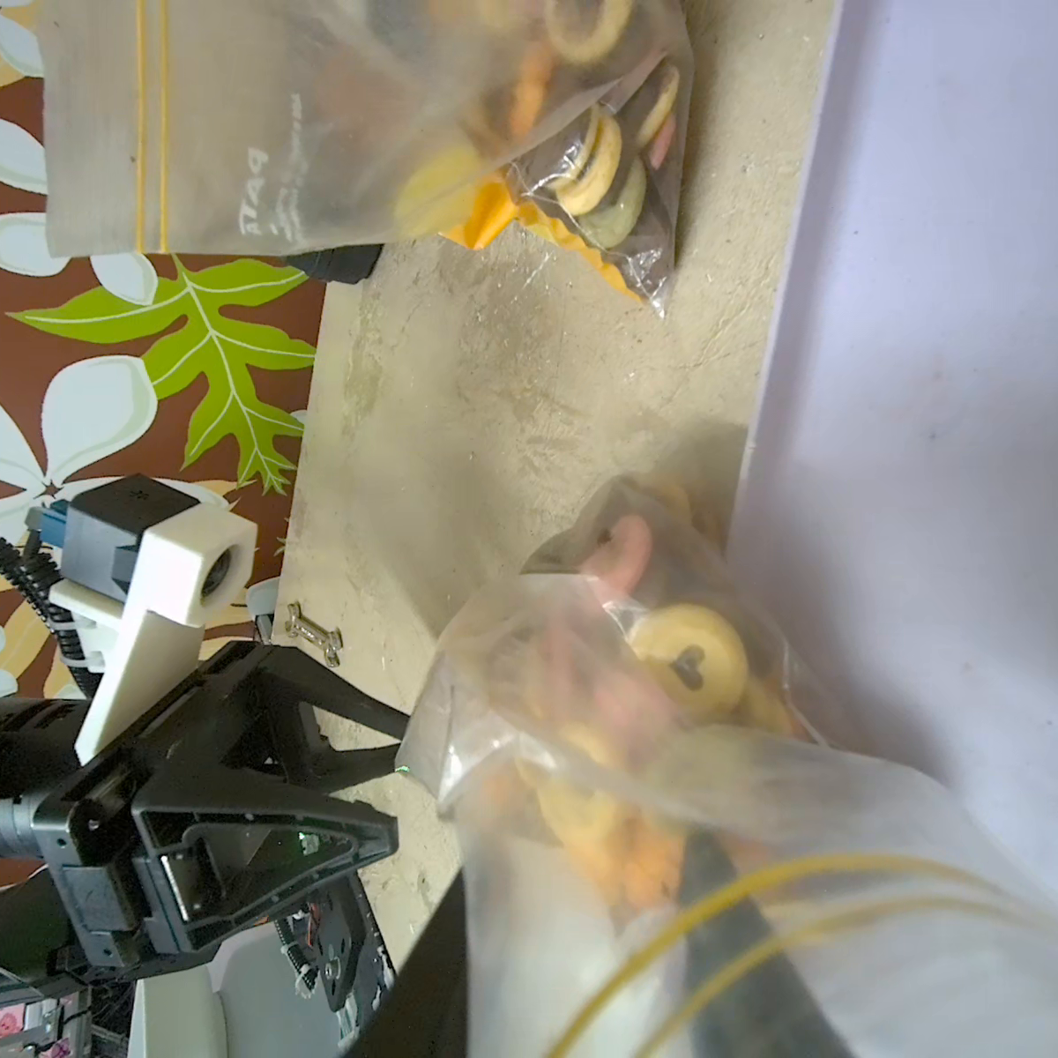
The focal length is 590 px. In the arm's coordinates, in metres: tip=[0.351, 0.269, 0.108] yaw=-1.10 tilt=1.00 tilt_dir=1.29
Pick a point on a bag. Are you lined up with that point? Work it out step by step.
Bag: pixel (255, 126)
Spot straight below the gripper: (862, 774)
Error right in the picture ≈ -0.098 m
Error up in the picture ≈ 0.162 m
Picture right, in the arm's axes = (cos(yaw), sin(yaw)) = (cos(-1.10), sin(-1.10)) = (0.454, -0.891)
Picture up, in the arm's axes = (-sin(yaw), cos(yaw)) = (0.891, 0.454)
Move = error right × picture right + error up × picture up = -0.098 × (0.454, -0.891) + 0.162 × (0.891, 0.454) = (0.100, 0.161) m
Target = tip + move = (0.351, 0.269) + (0.100, 0.161) = (0.451, 0.430) m
Distance to move = √(0.100² + 0.161²) = 0.190 m
Lined up (within 0.02 m)? 0.190 ≥ 0.02, so no
